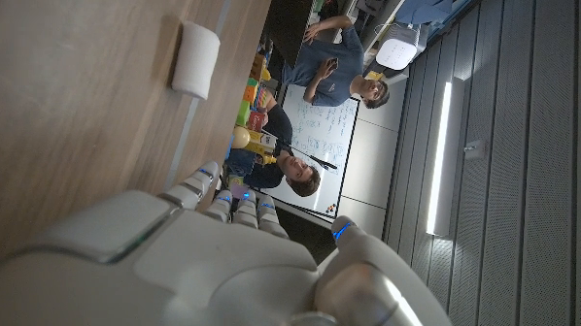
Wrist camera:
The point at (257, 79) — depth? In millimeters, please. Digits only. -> 772
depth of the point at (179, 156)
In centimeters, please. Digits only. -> 25.4
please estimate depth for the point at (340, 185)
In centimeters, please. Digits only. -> 215.4
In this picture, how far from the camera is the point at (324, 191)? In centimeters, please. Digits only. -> 210.1
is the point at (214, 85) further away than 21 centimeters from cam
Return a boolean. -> True
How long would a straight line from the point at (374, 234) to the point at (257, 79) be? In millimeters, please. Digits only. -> 2129
